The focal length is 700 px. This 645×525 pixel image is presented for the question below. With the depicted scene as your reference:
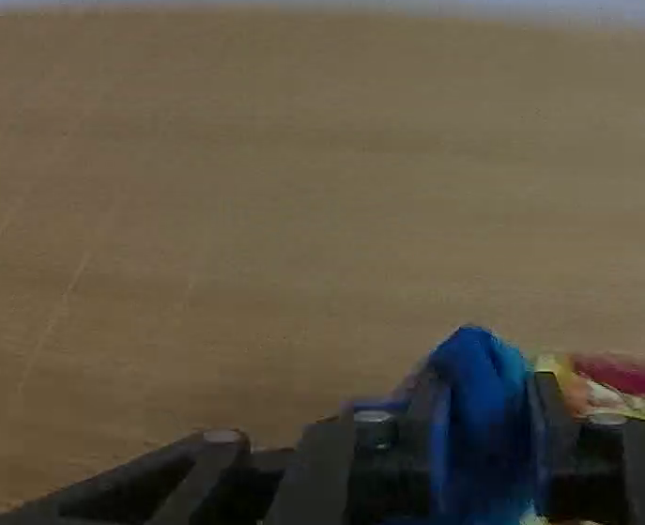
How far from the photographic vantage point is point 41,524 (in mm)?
73

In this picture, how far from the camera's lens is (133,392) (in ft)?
1.057

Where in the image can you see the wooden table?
[207, 210]

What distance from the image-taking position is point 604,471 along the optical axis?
0.090 metres

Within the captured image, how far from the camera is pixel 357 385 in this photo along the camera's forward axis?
31.3 centimetres

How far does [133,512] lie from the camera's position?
8.7 cm

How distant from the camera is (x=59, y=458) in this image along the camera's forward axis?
296 mm
